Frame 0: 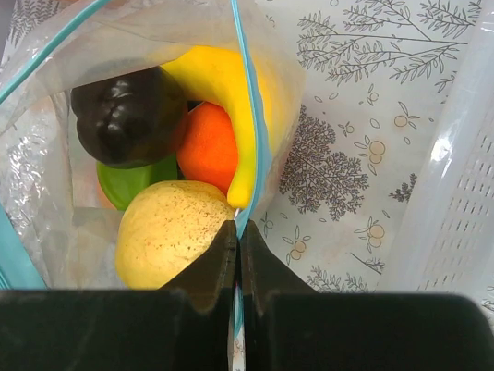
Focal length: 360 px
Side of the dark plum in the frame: left.
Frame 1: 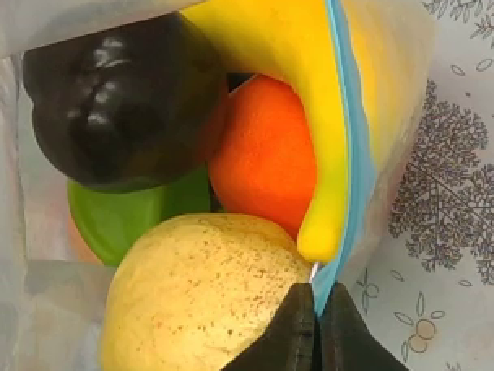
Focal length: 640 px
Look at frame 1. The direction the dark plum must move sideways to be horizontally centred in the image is right.
